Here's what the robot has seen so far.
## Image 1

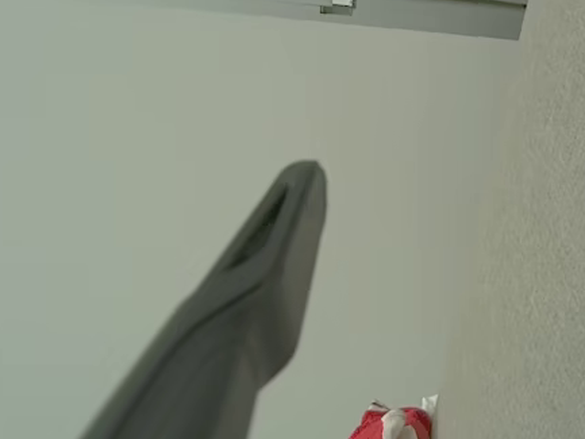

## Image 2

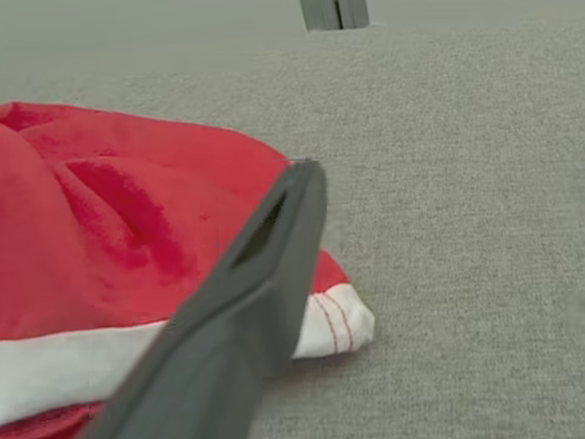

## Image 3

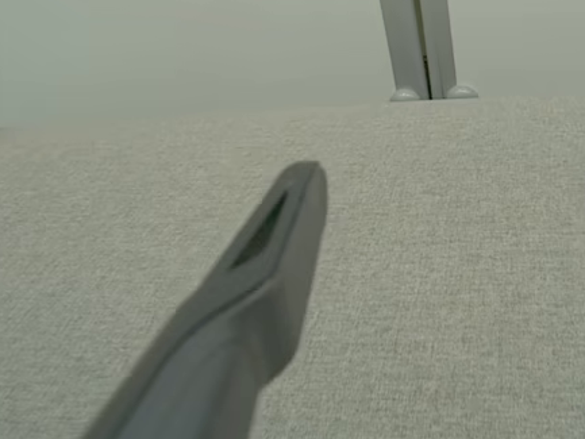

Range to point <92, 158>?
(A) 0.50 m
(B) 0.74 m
(A) 0.50 m
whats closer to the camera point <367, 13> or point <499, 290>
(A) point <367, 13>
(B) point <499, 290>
(B) point <499, 290>
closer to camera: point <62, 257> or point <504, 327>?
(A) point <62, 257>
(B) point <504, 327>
(B) point <504, 327>
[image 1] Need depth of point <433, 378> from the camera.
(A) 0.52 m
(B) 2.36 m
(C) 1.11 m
(C) 1.11 m
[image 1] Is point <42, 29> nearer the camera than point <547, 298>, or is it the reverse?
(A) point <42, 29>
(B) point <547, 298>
(B) point <547, 298>
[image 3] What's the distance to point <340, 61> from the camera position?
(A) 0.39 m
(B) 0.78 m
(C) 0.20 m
(B) 0.78 m
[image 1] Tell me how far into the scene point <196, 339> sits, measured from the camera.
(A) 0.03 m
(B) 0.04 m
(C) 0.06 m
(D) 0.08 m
(D) 0.08 m
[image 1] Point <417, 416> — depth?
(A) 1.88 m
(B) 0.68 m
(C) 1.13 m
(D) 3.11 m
(B) 0.68 m
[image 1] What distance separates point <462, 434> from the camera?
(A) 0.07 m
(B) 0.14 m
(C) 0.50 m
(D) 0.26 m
(C) 0.50 m
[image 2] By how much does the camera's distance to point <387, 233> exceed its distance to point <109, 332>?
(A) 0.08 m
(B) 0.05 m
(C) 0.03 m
(B) 0.05 m
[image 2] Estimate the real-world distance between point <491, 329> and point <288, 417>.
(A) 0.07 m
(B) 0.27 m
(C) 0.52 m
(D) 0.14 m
(A) 0.07 m
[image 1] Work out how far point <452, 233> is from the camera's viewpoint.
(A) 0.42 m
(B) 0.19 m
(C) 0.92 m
(C) 0.92 m
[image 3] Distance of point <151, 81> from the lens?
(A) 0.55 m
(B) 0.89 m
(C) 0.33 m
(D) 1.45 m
(B) 0.89 m
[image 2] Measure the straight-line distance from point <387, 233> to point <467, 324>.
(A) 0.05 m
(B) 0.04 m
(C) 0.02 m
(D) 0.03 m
(A) 0.05 m
